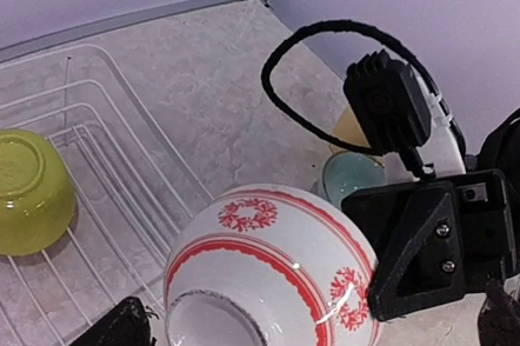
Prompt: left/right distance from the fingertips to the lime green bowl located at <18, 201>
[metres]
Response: 0.220 m to the left.

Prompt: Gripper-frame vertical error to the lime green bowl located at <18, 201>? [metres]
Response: It's 0.085 m down.

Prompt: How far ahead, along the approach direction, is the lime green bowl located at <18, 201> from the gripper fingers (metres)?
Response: About 0.140 m along the axis.

